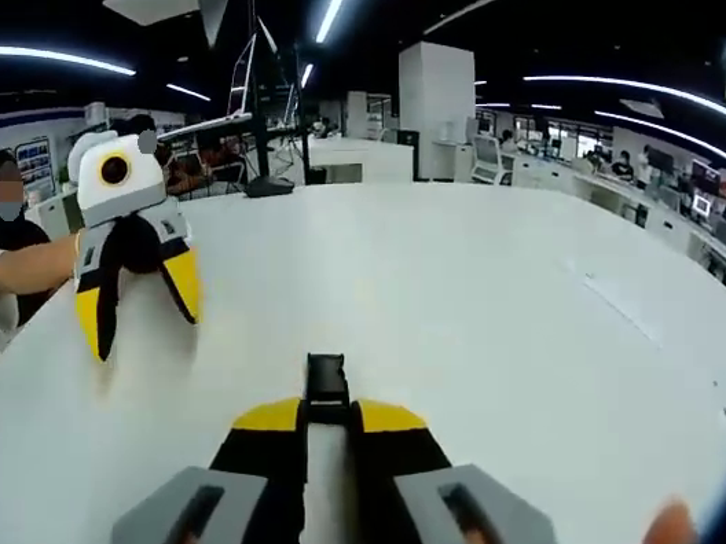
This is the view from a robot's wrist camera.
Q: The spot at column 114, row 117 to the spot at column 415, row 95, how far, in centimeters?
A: 524.6 centimeters
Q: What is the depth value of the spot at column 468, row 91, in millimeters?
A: 3895 millimeters
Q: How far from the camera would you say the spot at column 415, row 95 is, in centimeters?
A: 402.5 centimeters
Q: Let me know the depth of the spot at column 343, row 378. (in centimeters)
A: 13.7 centimeters
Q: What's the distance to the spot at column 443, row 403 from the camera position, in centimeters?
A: 13.1 centimeters
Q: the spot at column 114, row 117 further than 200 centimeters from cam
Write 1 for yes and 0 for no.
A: 1
